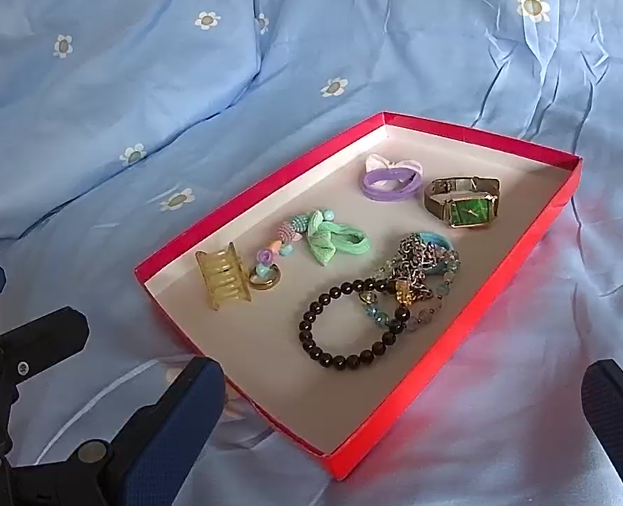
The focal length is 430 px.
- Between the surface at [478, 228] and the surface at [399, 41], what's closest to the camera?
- the surface at [478, 228]
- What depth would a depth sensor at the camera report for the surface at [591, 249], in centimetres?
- about 23.7 centimeters
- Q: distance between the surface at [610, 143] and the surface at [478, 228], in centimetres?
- about 18.3 centimeters
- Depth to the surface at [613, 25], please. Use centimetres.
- about 37.9 centimeters
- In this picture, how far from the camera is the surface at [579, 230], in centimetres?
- about 25.9 centimeters
